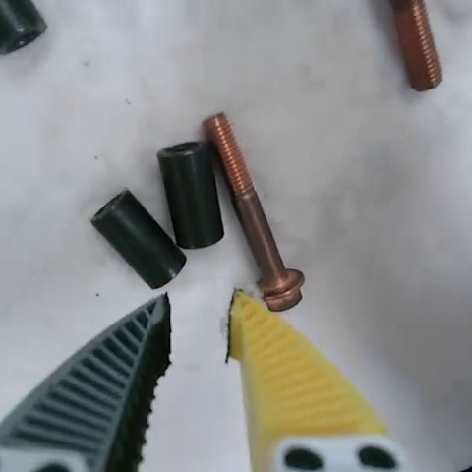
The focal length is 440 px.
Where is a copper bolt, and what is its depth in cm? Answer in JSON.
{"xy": [247, 211], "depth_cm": 16.1}
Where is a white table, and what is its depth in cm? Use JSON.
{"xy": [379, 196], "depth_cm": 16.6}
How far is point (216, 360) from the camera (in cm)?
19.4
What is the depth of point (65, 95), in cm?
15.7
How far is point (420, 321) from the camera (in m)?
0.183
